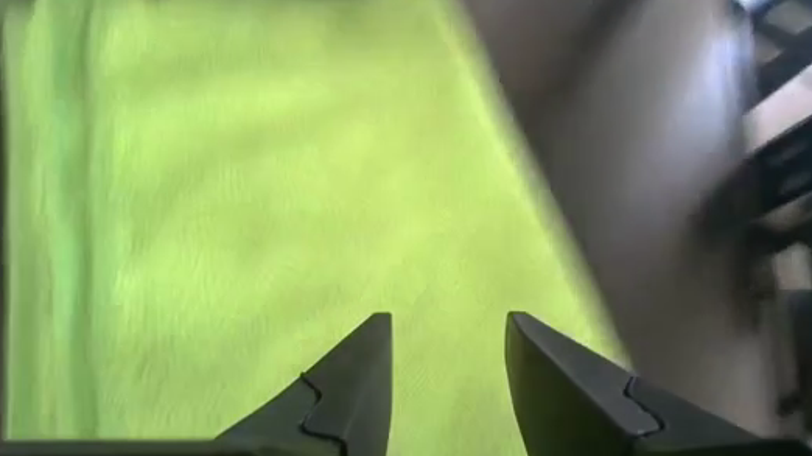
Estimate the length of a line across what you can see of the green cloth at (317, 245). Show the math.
Actual span ~ 18.7 cm
Edge pixels: (8, 245), (570, 245)
Span in the image = 570 - 8 = 562 px
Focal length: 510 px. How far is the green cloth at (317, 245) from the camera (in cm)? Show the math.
Distance from the camera = focal length * actual span / span in the image = 510 * 18.7 / 562 = 17.0 cm
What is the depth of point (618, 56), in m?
0.280
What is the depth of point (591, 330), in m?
0.184
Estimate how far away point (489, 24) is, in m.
0.257
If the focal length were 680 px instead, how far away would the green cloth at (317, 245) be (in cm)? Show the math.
Distance from the camera = focal length * actual span / span in the image = 680 * 18.7 / 562 = 22.6 cm
